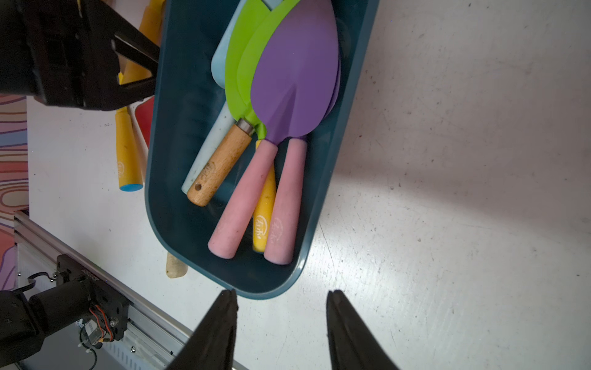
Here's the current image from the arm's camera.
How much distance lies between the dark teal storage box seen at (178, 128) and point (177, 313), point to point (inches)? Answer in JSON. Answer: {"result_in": 9.6}
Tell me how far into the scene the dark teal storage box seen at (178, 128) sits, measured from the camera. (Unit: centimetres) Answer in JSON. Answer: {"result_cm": 20.7}
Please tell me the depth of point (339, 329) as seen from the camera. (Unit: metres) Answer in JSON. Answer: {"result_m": 0.077}
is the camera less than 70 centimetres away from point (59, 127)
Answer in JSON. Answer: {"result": true}
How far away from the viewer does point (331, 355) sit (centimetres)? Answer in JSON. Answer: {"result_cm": 8.8}
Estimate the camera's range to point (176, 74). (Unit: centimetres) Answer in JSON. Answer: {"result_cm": 19.4}
